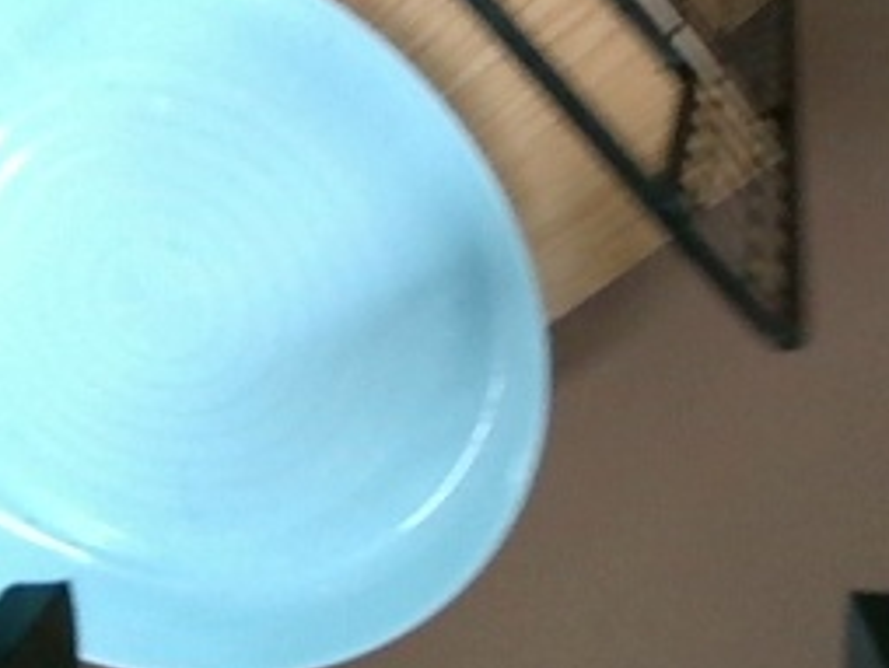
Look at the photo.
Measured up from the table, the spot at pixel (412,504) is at seven inches.
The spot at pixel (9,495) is seven inches above the table.
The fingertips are twelve inches off the table.
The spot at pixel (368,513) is seven inches above the table.
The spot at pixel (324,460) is seven inches above the table.
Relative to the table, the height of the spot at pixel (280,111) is seven inches.
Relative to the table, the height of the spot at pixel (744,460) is zero inches.
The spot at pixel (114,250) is seven inches above the table.
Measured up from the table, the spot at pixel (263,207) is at seven inches.
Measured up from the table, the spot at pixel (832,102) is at zero inches.
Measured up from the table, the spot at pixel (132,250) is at seven inches.
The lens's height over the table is seventeen inches.
